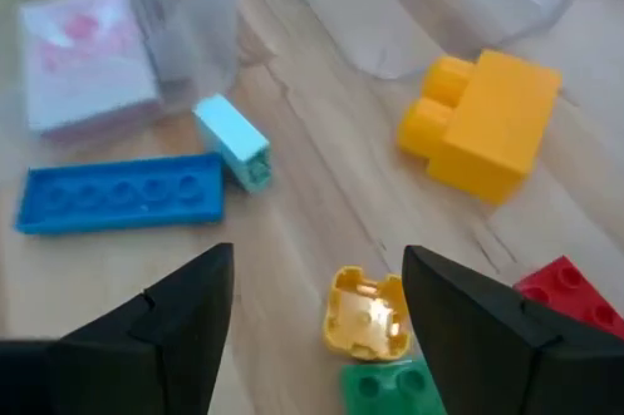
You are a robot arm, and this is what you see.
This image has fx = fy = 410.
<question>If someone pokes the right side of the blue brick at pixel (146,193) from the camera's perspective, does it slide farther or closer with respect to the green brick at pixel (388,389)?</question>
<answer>farther</answer>
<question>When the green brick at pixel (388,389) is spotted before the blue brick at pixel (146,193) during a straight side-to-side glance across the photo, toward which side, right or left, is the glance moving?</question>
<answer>left</answer>
